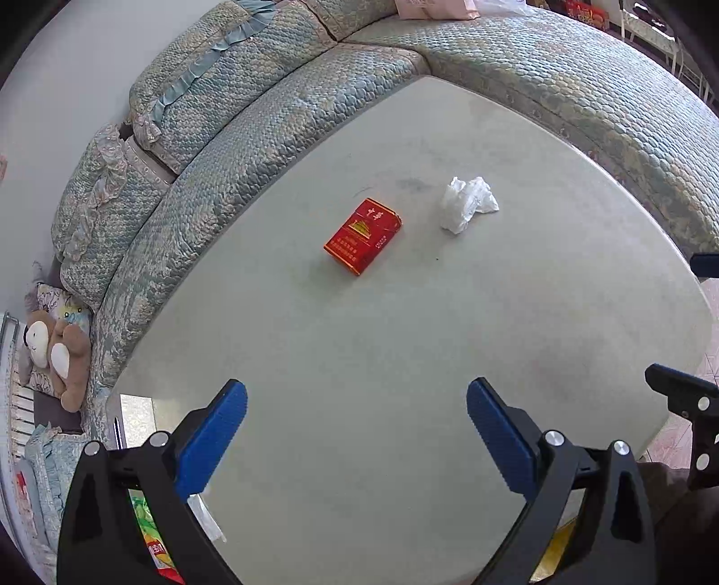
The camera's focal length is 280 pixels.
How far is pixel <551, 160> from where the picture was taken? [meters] 0.265 m
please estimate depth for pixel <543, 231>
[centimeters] 25.3 cm
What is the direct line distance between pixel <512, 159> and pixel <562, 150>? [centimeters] 8.8 cm
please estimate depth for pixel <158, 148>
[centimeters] 79.7 cm
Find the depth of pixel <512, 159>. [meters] 0.290 m
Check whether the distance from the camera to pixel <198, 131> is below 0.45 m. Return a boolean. False
